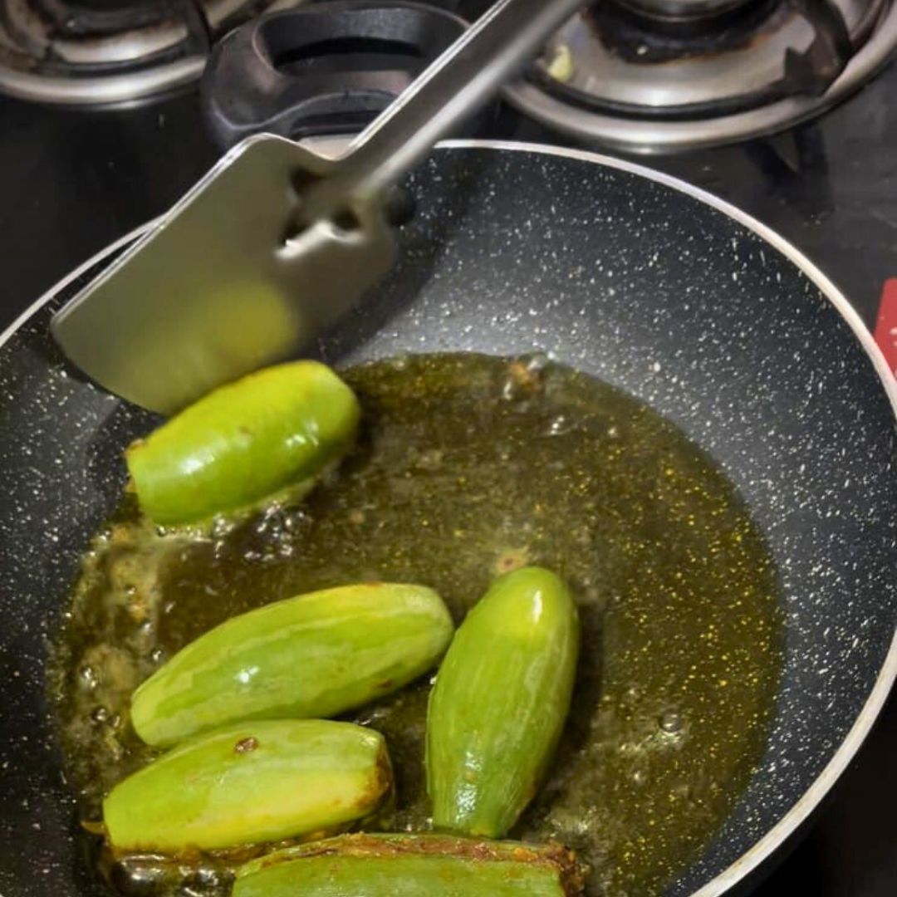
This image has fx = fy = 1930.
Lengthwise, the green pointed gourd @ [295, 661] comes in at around 3.0 in.
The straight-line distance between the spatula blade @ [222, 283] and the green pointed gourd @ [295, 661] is 4.1 in.
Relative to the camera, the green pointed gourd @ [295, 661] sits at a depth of 17.2 in.
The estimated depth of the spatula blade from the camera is 19.1 in.
